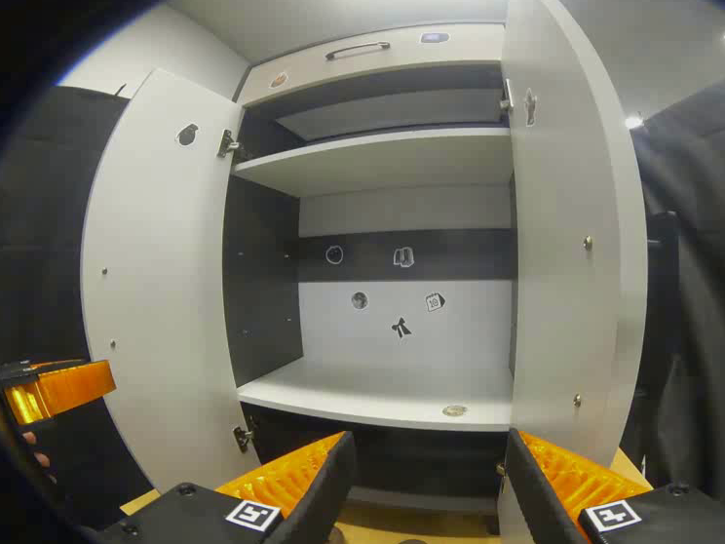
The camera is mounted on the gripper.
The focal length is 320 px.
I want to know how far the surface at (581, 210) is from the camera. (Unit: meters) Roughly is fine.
The depth is 0.13 meters.
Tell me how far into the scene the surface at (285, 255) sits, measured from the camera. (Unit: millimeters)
701 millimeters, roughly.
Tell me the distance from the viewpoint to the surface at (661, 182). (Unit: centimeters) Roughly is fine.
I'd say 68 centimeters.
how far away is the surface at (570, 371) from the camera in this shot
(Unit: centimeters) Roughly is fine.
Roughly 14 centimeters from the viewpoint.
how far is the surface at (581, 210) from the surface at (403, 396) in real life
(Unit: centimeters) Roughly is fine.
Close to 42 centimeters.
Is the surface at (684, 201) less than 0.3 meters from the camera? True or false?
False.
